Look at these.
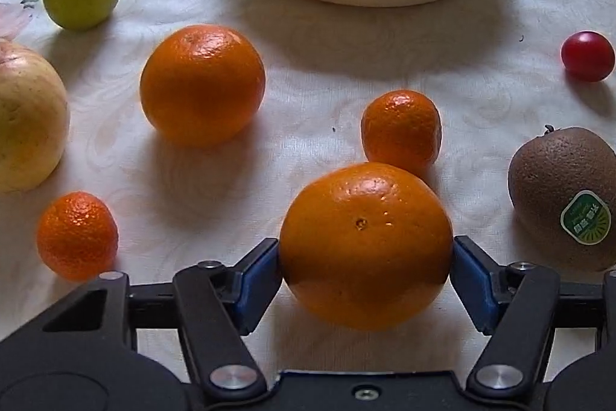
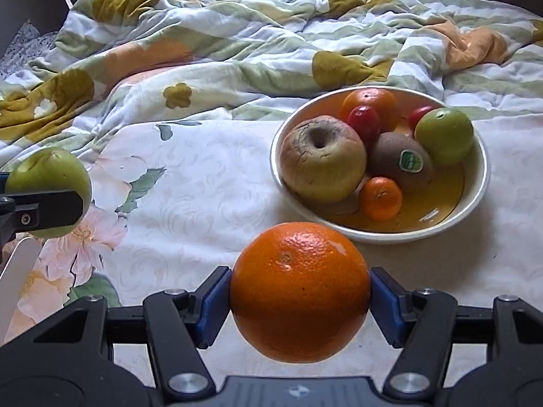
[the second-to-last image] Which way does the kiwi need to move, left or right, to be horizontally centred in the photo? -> left
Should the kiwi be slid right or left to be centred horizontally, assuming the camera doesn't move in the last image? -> left
